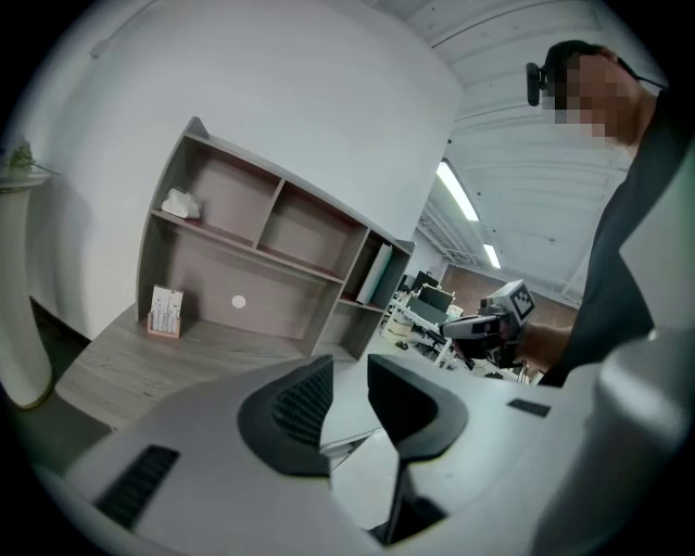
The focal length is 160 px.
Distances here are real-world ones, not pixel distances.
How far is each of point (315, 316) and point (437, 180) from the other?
9.128 feet

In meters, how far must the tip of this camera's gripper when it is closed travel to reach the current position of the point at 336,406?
0.475

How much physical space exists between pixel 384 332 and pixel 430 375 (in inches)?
132.25

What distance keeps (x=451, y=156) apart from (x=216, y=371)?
281.4 cm

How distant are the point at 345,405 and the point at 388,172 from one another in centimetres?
93.4

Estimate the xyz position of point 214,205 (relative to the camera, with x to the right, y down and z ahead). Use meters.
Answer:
(-0.431, -0.230, 0.412)

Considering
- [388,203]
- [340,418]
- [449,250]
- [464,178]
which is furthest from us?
[449,250]

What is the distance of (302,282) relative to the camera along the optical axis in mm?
638

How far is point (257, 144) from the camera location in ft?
1.346

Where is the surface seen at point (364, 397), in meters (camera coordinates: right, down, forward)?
(0.054, 0.436, 0.510)

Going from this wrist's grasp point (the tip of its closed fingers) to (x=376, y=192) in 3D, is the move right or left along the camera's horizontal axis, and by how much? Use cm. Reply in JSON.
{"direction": "right", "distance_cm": 10.9}

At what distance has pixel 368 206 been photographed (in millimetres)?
663

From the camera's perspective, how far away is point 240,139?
0.378 metres

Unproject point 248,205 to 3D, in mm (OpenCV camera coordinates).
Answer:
(-334, -237, 466)

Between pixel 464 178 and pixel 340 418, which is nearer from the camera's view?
pixel 340 418

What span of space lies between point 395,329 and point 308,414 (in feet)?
10.642

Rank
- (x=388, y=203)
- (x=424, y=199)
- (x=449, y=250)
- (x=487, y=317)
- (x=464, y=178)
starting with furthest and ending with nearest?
(x=449, y=250), (x=464, y=178), (x=424, y=199), (x=388, y=203), (x=487, y=317)

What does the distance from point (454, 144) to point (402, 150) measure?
1594mm

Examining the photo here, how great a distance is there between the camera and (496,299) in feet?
0.879

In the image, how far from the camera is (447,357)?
2515 mm

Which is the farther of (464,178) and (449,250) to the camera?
(449,250)

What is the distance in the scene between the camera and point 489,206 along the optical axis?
2099 mm

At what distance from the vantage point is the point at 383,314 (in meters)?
0.721

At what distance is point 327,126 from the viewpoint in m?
0.484

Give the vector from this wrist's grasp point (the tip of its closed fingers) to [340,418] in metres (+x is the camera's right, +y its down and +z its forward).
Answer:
(-0.034, 0.361, 0.280)

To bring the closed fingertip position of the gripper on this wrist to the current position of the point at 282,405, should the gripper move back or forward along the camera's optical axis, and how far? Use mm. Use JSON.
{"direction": "back", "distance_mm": 54}

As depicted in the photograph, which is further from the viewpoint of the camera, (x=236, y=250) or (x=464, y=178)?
(x=464, y=178)
